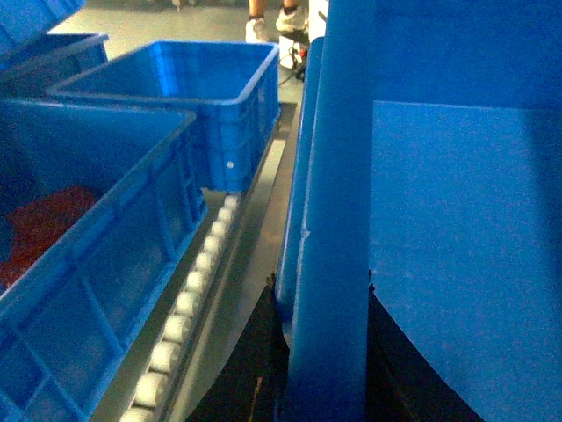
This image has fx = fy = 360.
Question: Looking at this photo, what's the depth of point (139,199)? Answer in centimetres.
Answer: I'd estimate 38.2 cm.

Question: Looking at this photo, what's the depth of point (358,37)? Answer in centimetres.
Answer: I'd estimate 10.7 cm.

Question: Looking at this photo, what's the depth of point (58,207)? Answer in centimetres.
Answer: I'd estimate 53.1 cm.

Question: Looking at this photo, what's the depth of point (25,313)? Answer in centimetres.
Answer: I'd estimate 24.4 cm.

Question: Looking at this photo, what's the depth of point (15,23)? Answer in centimetres.
Answer: I'd estimate 69.9 cm.

Question: Looking at this photo, what's the depth of point (75,225)? Answer in centimetres.
Answer: I'd estimate 28.9 cm.

